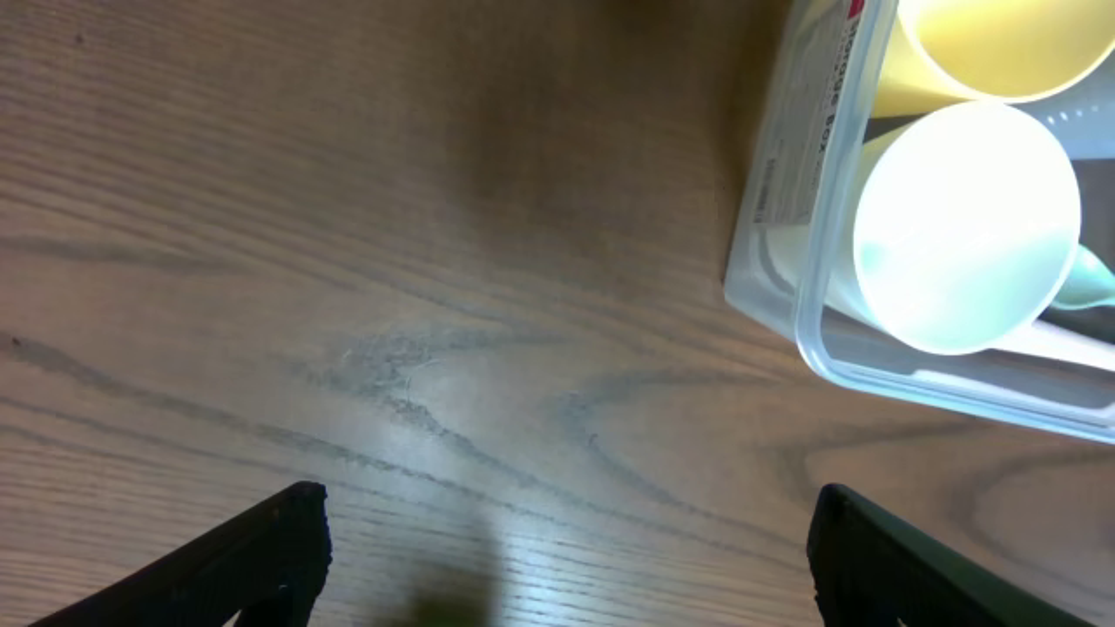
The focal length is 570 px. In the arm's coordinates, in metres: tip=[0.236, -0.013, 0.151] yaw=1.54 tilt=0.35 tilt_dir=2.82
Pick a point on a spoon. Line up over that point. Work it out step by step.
Spoon: pixel (1086, 293)
Going straight down, the gripper lands at: (523, 349)
Error right in the picture ≈ 0.270 m
Error up in the picture ≈ 0.026 m
Picture right, in the arm's axes = (cos(yaw), sin(yaw)) = (cos(1.54), sin(1.54)) = (0.031, 1.000)
Picture up, in the arm's axes = (-sin(yaw), cos(yaw)) = (-1.000, 0.031)
Move = error right × picture right + error up × picture up = 0.270 × (0.031, 1.000) + 0.026 × (-1.000, 0.031) = (-0.018, 0.271) m
New position = tip + move = (0.236, -0.013) + (-0.018, 0.271) = (0.218, 0.258) m
Distance to move = √((-0.018)² + 0.271²) = 0.272 m
Lined up before the move (within 0.02 m)? 0.272 ≥ 0.02, so no
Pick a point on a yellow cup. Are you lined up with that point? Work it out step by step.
Yellow cup: pixel (1007, 51)
Going straight down, the gripper lands at: (523, 349)
Error right in the picture ≈ 0.162 m
Error up in the picture ≈ 0.113 m
Picture right, in the arm's axes = (cos(yaw), sin(yaw)) = (cos(1.54), sin(1.54)) = (0.031, 1.000)
Picture up, in the arm's axes = (-sin(yaw), cos(yaw)) = (-1.000, 0.031)
Move = error right × picture right + error up × picture up = 0.162 × (0.031, 1.000) + 0.113 × (-1.000, 0.031) = (-0.108, 0.166) m
New position = tip + move = (0.236, -0.013) + (-0.108, 0.166) = (0.128, 0.153) m
Distance to move = √((-0.108)² + 0.166²) = 0.198 m
Lined up (within 0.02 m)? 0.198 ≥ 0.02, so no
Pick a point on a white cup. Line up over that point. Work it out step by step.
White cup: pixel (962, 225)
Going straight down, the gripper lands at: (523, 349)
Error right in the picture ≈ 0.139 m
Error up in the picture ≈ 0.053 m
Picture right, in the arm's axes = (cos(yaw), sin(yaw)) = (cos(1.54), sin(1.54)) = (0.031, 1.000)
Picture up, in the arm's axes = (-sin(yaw), cos(yaw)) = (-1.000, 0.031)
Move = error right × picture right + error up × picture up = 0.139 × (0.031, 1.000) + 0.053 × (-1.000, 0.031) = (-0.049, 0.141) m
New position = tip + move = (0.236, -0.013) + (-0.049, 0.141) = (0.187, 0.128) m
Distance to move = √((-0.049)² + 0.141²) = 0.149 m
Lined up before the move (within 0.02 m)? 0.149 ≥ 0.02, so no
